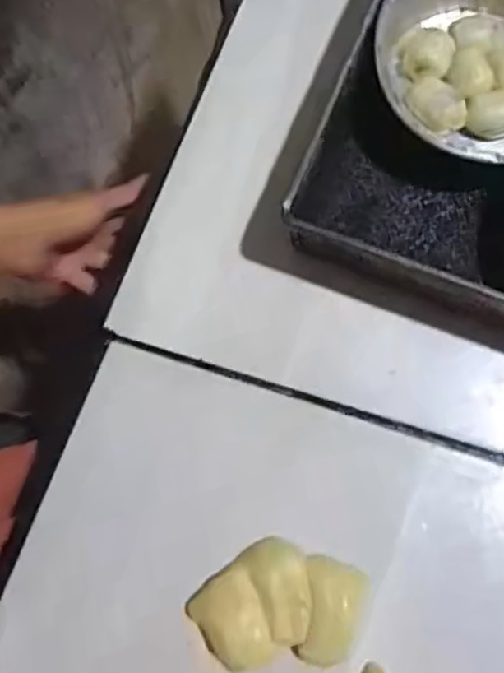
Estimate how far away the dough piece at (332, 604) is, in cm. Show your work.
Edges: (338, 560), (325, 668)
True span ≈ 6.0 cm
Apparent span = √((338 - 325)² + (668 - 560)²) = 109 px
Focal length ≈ 650 px
Distance from the camera = focal length × true span / apparent span = 650 × 6.0 / 109 = 35.8 cm
